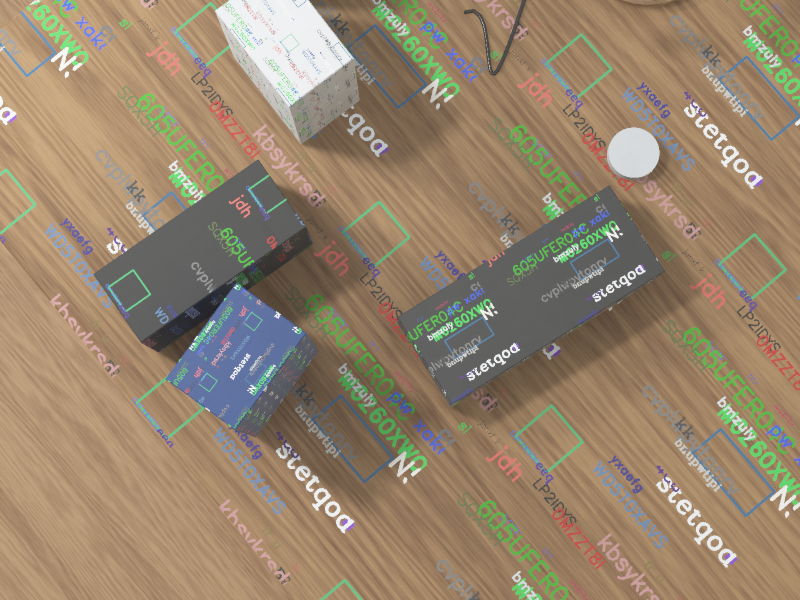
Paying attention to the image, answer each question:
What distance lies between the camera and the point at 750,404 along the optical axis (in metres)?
1.499

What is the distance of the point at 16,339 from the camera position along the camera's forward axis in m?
2.141

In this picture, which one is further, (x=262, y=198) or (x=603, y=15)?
(x=603, y=15)

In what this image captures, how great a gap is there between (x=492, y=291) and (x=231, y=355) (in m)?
0.239

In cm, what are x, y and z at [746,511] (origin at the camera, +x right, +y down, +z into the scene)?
(28.5, 17.4, 148.9)

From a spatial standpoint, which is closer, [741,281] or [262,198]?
[262,198]

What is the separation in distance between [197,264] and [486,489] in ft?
0.999

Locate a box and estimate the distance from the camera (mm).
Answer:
[530,296], 1456 mm

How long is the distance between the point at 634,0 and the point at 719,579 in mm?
486

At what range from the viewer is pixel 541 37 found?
1533 millimetres

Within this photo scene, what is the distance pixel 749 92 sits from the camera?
1526 mm

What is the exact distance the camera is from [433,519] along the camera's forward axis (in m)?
1.490

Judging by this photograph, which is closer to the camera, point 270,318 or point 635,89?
point 270,318

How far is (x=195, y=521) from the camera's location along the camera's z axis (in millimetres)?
2117

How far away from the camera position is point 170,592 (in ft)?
6.919

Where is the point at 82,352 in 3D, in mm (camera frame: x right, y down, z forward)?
(-375, 62, 2139)

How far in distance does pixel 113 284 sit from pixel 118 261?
0.018 meters

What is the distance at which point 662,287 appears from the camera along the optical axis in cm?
150.9
